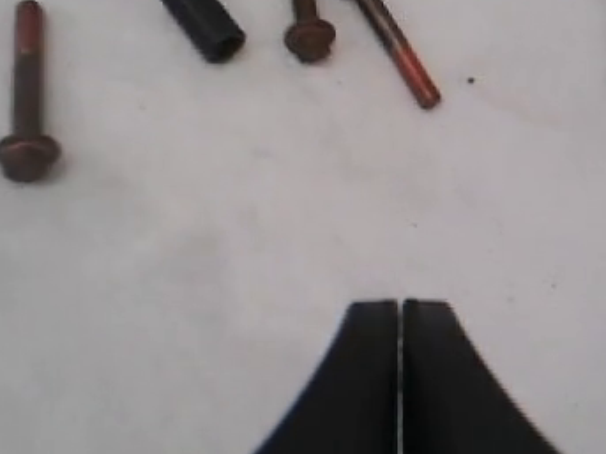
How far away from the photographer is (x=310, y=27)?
1.073 feet

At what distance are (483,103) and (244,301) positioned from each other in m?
0.13

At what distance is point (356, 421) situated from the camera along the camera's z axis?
0.09 metres

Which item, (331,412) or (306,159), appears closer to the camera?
(331,412)

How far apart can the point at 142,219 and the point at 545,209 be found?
148 mm

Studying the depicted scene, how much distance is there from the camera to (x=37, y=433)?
269mm

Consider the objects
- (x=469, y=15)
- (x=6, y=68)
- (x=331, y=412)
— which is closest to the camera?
(x=331, y=412)

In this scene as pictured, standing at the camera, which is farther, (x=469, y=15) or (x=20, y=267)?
(x=469, y=15)

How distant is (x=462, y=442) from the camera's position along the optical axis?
8.2cm

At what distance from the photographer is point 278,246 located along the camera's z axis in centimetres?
30.4

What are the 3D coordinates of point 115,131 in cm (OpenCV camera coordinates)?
(-6.5, -3.4, 31.3)

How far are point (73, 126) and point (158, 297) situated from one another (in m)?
0.07

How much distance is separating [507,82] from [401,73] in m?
0.05

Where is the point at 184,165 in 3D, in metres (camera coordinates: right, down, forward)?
(-0.041, -0.022, 0.312)

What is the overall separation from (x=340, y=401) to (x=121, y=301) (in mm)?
207

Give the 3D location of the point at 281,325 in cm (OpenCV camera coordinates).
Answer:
(-0.7, 3.2, 29.2)

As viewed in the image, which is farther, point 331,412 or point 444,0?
point 444,0

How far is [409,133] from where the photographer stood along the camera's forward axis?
0.33m

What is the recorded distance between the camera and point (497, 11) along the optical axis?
36.5 cm

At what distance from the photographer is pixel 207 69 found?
330 mm

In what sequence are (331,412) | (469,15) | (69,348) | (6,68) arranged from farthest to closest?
(469,15), (6,68), (69,348), (331,412)

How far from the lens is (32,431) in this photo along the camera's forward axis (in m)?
0.27
